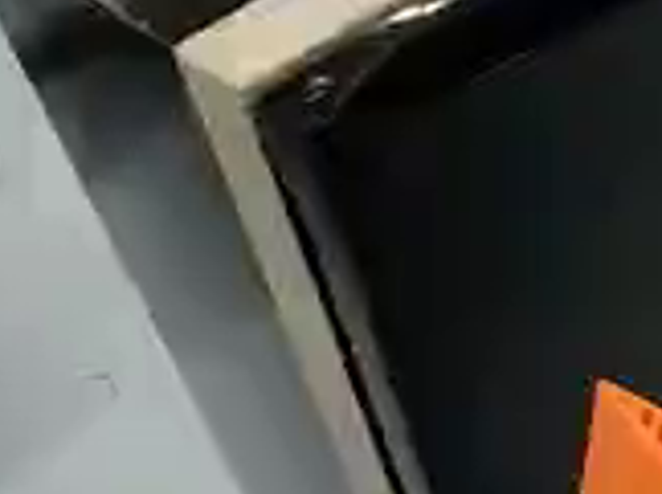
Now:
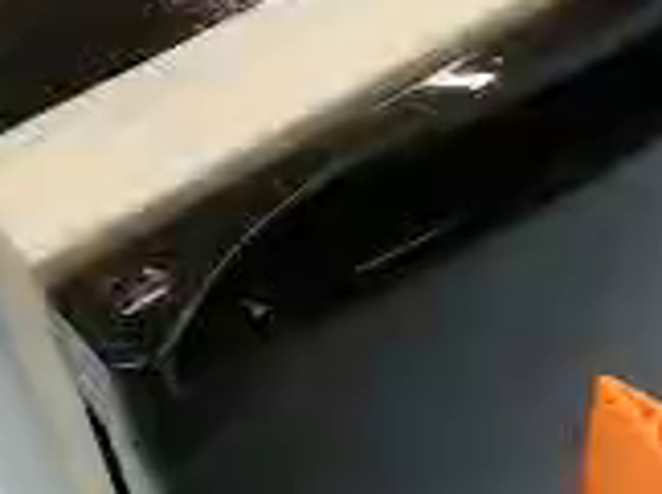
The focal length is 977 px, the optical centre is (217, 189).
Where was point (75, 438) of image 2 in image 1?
[275, 248]
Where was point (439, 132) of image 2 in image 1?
out of view
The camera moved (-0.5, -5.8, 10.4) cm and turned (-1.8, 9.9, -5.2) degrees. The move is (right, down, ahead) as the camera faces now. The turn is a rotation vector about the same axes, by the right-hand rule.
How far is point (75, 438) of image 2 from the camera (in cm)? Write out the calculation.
Match in image 1: (275, 248)
Lens distortion: small
Corrected for the turn = (275, 248) rotated by (1.8, -9.9, 5.2) degrees = (102, 215)
Shift in y = 215 - 438 = -223 px
Pixels from centre = 215 - 189 = 26 px
Depth = (focal length * move down - pixels from centre * move ahead) / shift = (977 * (-5.8) - 26 * 10.4) / (-223) = (-5666.6 - 270.4) / (-223) = -5937 / (-223) = 26.6 cm
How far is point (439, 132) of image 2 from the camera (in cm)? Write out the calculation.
Match in image 1: out of view, so can't triangulate
Depth: about 22.6 cm
